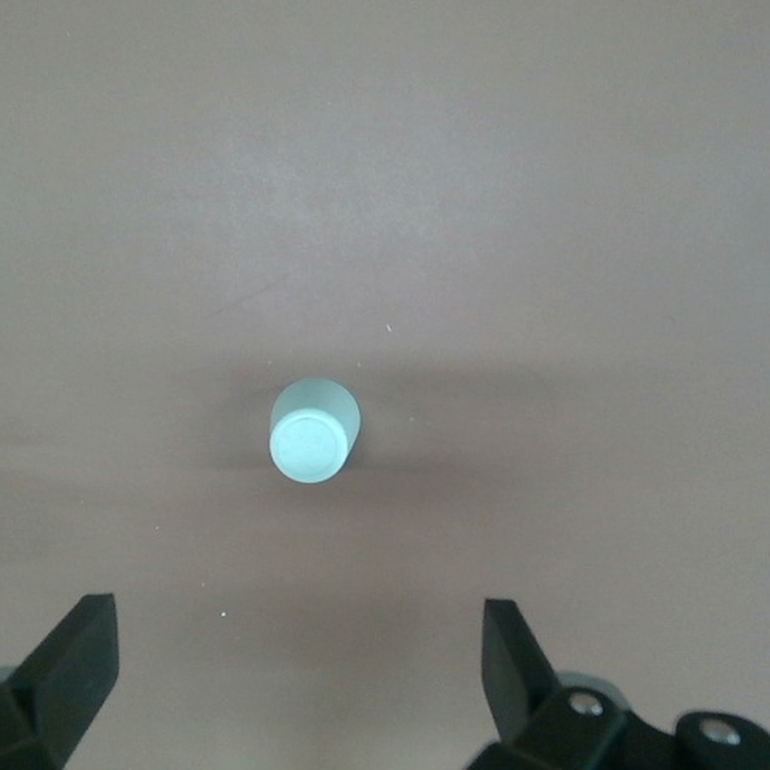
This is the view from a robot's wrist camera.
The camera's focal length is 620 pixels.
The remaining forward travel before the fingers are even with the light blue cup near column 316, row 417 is 0.285 meters.
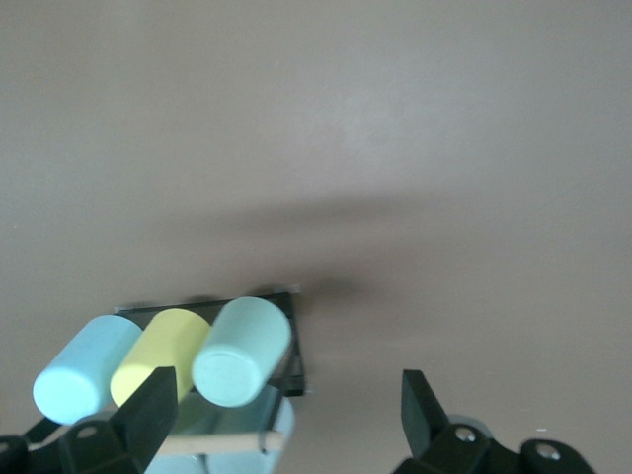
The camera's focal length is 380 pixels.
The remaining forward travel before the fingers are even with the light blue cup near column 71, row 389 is 0.153 meters.
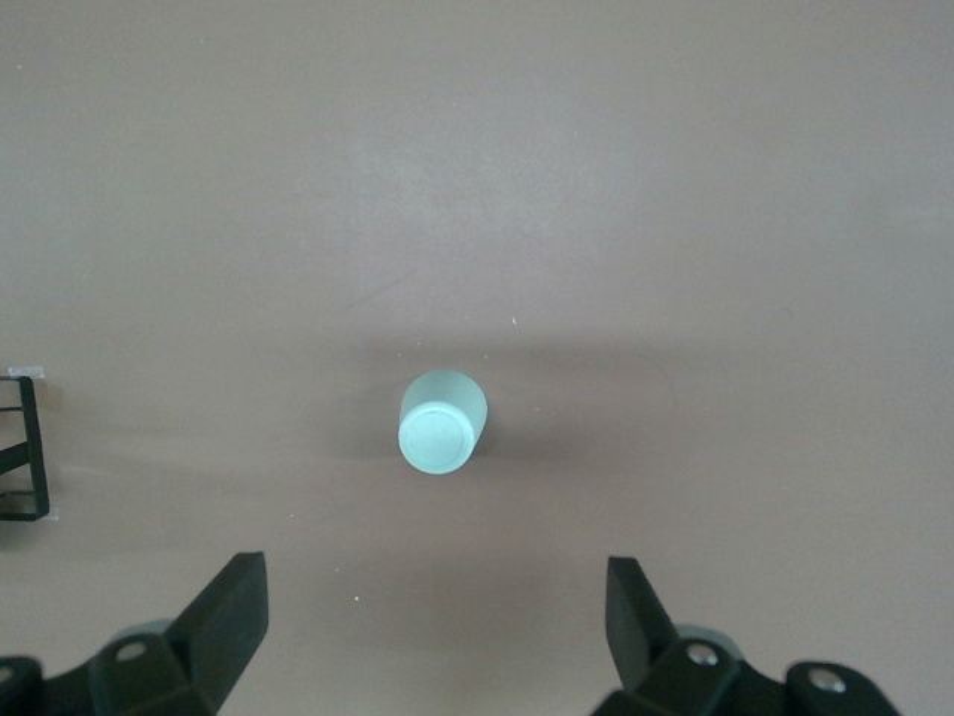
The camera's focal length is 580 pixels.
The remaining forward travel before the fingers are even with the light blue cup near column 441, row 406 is 0.264 meters.
